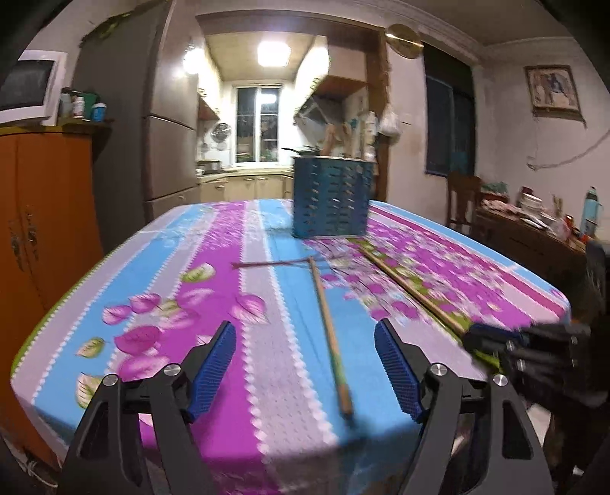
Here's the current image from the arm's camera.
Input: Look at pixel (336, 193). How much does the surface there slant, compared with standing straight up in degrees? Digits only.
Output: 2
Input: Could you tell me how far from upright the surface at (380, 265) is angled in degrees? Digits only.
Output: 90
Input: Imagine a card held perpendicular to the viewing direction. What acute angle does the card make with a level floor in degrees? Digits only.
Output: 69
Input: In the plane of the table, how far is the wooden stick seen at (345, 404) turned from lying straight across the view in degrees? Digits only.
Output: 78
